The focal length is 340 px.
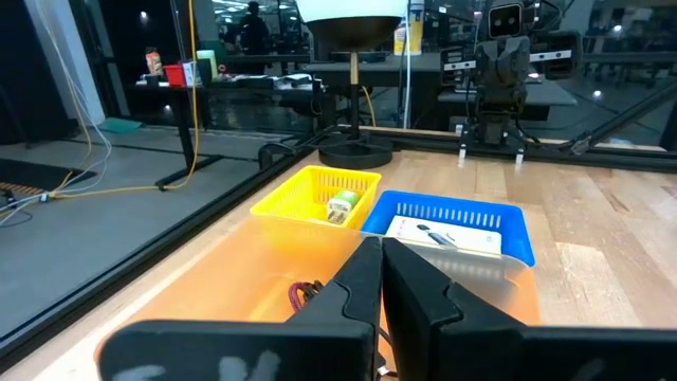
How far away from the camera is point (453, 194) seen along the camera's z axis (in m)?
0.543

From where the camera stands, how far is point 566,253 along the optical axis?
0.390 m

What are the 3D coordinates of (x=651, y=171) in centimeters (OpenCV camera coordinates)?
(55.9, -4.0, 61.2)

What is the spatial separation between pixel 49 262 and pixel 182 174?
1.338 metres

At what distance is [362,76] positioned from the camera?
110.6 cm

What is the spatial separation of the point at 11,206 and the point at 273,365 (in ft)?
11.727

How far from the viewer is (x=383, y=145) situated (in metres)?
0.686

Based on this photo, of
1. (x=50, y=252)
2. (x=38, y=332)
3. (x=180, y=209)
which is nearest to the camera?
(x=38, y=332)

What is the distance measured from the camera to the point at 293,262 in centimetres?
36.1

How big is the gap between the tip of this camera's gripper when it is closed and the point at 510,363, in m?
0.073

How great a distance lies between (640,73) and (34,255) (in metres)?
4.908

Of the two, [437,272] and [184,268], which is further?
[184,268]

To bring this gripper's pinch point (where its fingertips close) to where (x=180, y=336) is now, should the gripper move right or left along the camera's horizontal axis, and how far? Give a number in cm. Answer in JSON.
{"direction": "left", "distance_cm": 2.7}

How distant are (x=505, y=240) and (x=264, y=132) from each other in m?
3.804

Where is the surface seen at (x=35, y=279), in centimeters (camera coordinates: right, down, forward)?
(-161.2, 45.1, 178.4)

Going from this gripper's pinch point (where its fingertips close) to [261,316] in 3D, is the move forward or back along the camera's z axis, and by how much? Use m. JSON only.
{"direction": "forward", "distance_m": 0.198}

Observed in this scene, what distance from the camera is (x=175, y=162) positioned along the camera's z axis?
11.268 ft

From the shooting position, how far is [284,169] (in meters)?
0.648

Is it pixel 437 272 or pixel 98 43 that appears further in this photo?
pixel 98 43

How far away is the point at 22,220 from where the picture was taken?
239.4cm

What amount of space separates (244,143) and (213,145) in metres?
0.345

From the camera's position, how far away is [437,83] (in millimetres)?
1026

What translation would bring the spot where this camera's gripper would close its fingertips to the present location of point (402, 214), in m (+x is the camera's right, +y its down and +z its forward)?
(0.063, 0.005, 0.305)

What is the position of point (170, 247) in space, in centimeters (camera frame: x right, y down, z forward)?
(-20.1, 6.2, 40.1)

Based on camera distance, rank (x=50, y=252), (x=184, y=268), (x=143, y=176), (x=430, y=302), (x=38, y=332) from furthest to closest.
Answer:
(x=143, y=176), (x=50, y=252), (x=184, y=268), (x=38, y=332), (x=430, y=302)

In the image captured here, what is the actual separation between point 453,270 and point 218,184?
2846mm

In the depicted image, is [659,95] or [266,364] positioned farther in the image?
[659,95]
